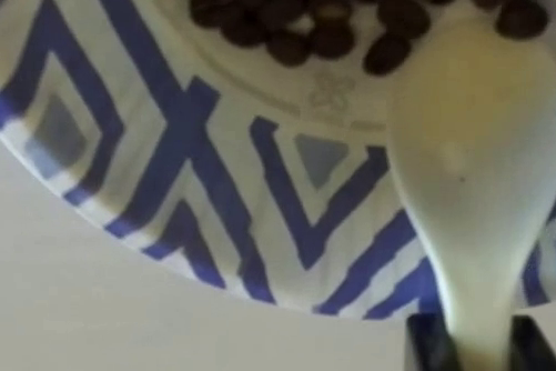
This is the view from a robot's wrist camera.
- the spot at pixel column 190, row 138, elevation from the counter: 19mm.
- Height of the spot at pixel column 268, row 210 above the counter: 24mm.
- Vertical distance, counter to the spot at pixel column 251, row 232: 28mm.
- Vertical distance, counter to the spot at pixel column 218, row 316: 0mm.
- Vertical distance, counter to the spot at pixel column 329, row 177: 15mm.
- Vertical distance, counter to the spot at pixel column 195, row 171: 23mm.
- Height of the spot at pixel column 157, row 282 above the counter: 0mm.
